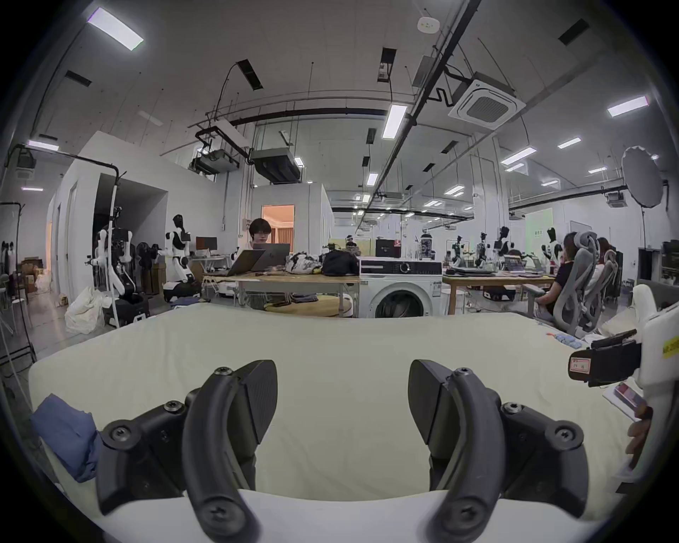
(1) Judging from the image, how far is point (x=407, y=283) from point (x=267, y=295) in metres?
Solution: 1.17 m
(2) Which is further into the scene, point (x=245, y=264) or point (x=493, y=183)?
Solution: Point (x=493, y=183)
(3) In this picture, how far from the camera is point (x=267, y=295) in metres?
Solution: 1.71 m
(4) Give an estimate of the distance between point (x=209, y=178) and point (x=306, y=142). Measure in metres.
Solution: 3.70 m
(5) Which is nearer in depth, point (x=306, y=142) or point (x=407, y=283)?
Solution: Point (x=407, y=283)
